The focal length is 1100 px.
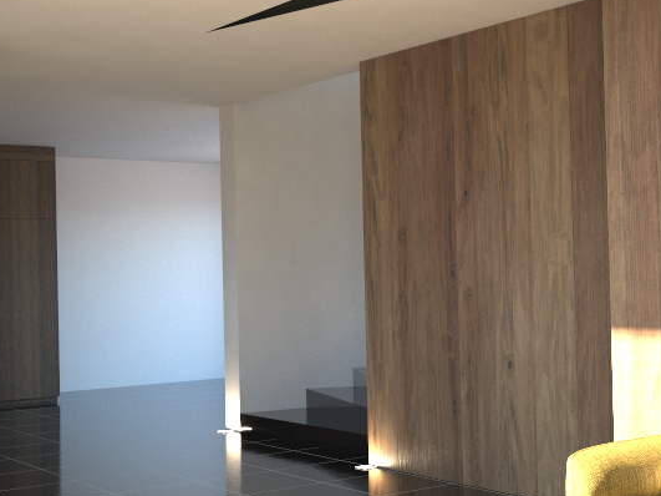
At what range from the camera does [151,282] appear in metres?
13.3

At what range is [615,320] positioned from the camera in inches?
184

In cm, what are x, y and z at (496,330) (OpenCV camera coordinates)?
(96, 48, 638)

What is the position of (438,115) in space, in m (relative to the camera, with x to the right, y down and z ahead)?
(0.66, -0.81, 6.77)

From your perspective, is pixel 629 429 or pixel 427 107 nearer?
pixel 629 429

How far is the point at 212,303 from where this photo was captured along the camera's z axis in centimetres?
1380

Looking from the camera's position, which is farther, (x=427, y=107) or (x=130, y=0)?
(x=427, y=107)

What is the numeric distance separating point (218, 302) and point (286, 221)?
4760 millimetres

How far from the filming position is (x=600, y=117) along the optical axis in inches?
227

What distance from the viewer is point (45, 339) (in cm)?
1157

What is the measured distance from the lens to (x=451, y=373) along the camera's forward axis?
6.69 metres

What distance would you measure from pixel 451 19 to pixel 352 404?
126 inches

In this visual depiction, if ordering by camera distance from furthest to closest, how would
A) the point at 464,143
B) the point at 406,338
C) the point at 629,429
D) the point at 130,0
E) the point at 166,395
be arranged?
the point at 166,395, the point at 406,338, the point at 464,143, the point at 130,0, the point at 629,429

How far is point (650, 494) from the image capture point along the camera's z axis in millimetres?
3783

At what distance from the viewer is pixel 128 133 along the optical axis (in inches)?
425

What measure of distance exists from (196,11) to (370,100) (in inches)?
69.1

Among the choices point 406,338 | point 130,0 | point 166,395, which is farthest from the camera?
point 166,395

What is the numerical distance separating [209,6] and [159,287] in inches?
312

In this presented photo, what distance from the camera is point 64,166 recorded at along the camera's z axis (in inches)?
500

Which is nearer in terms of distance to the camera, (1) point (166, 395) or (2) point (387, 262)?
(2) point (387, 262)

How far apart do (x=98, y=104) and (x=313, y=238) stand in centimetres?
209

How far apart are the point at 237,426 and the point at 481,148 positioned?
3706 mm

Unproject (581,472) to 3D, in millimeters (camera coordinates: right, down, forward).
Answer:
(821, 734, 3611)
